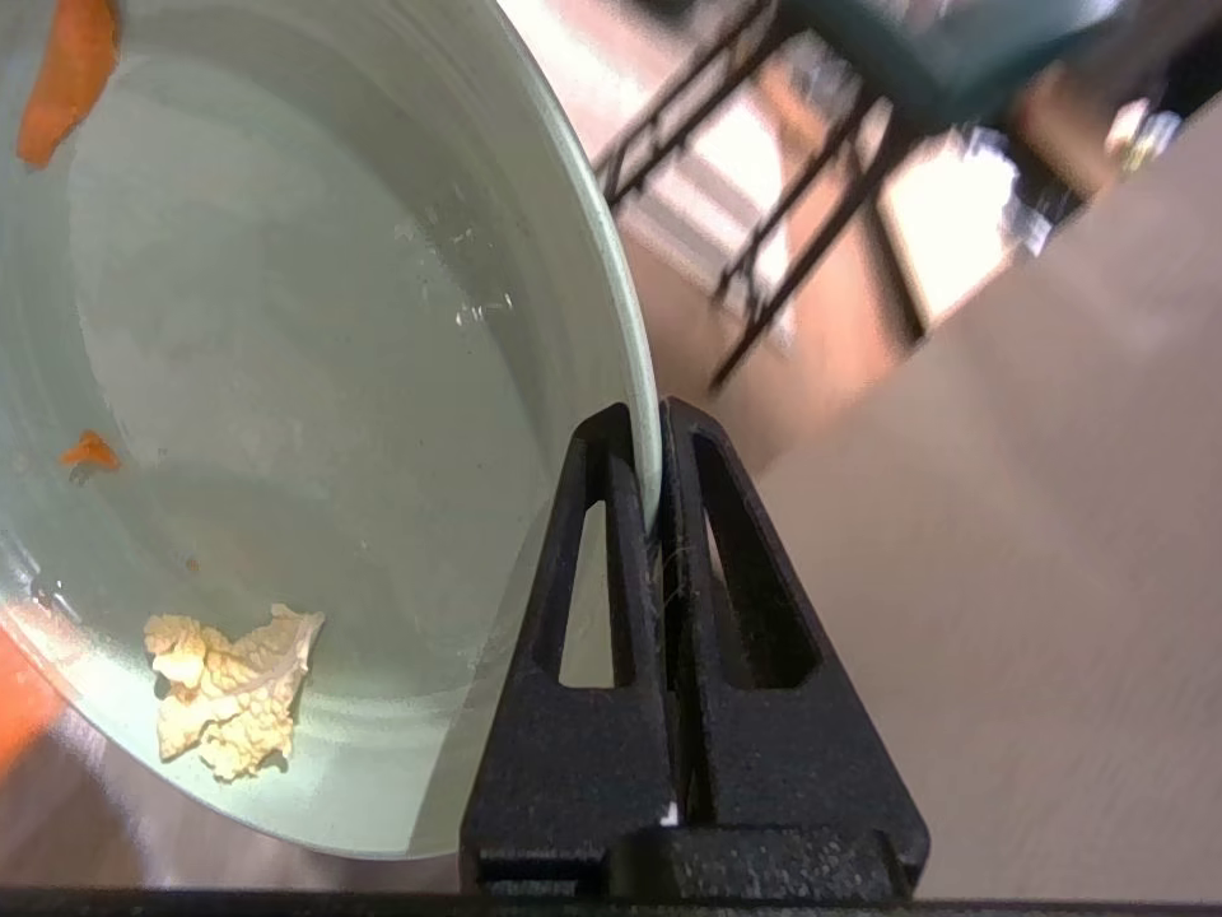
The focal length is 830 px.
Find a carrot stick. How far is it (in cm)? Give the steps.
Pixel: (68, 77)
Edge pixels: (39, 73), (102, 92)
Size in pixels = sqrt((102 - 39)^2 + (92 - 73)^2) = 66 px
Real size ≈ 1.3 cm
Depth = focal length * real size / size in pixels = 830 * 1.3 / 66 = 16.3 cm
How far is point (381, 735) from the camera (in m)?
0.193
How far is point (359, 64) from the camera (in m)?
0.139
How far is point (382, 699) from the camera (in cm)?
19.6
